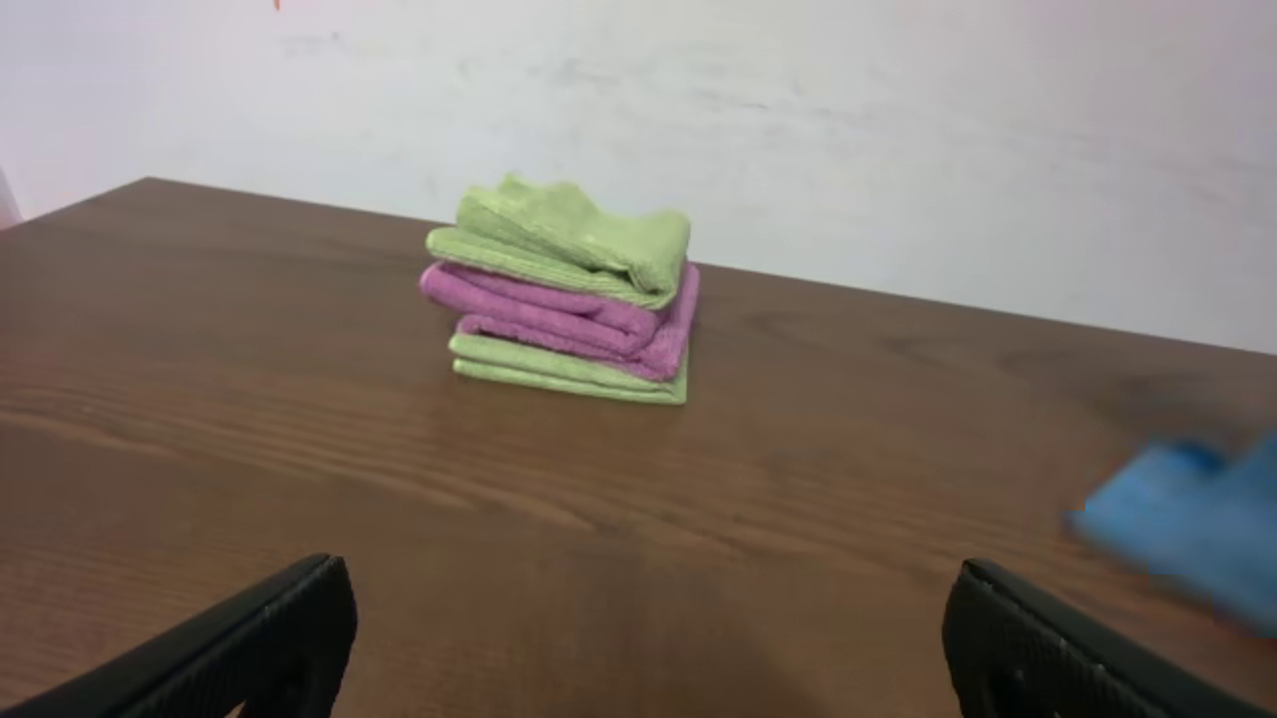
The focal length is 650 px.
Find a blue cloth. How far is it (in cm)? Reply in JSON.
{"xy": [1182, 515], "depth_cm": 38.6}
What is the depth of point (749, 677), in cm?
26.8
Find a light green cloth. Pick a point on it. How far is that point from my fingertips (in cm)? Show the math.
Where the fingertips would meet: pixel (637, 589), depth ≈ 9.5 cm
Light green cloth: pixel (533, 236), depth ≈ 38.9 cm
Forward = object depth - fingertip depth = 38.9 - 9.5 = 29.4 cm
Right of the fingertips ≈ -6.5 cm
Down from the fingertips ≈ -10.8 cm
Straight-line distance = sqrt(forward^2 + right^2 + down^2) = sqrt(29.4^2 + (-6.5)^2 + (-10.8)^2) = 32.0 cm
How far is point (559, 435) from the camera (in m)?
0.385
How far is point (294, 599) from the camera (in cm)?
8.1
